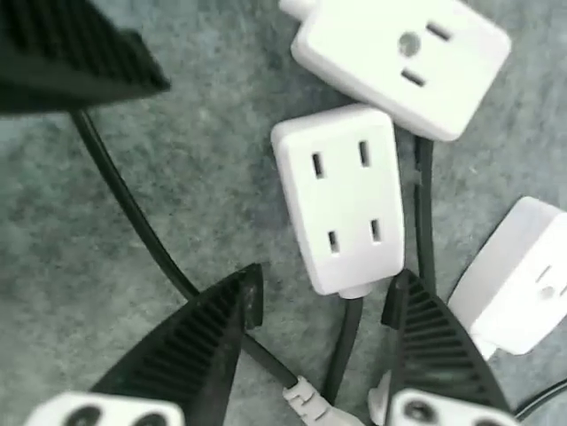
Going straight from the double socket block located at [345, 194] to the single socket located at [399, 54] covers 0.04 m.
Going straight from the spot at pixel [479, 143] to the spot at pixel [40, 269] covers 0.15 m.
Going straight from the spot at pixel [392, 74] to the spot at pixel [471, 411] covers 0.08 m.
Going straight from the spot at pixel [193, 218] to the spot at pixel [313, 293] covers 0.05 m.
